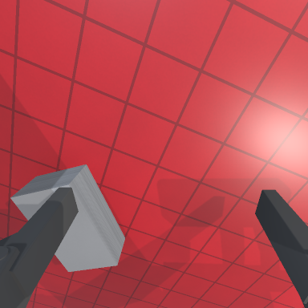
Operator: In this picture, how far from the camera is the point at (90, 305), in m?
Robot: 0.184 m
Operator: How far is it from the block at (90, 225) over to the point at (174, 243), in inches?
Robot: 2.4 in
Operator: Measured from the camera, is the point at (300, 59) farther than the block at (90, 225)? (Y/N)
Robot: N
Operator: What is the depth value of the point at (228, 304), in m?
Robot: 0.162 m
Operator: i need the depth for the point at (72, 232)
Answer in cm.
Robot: 11.1 cm
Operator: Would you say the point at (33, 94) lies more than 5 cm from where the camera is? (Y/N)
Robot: Y
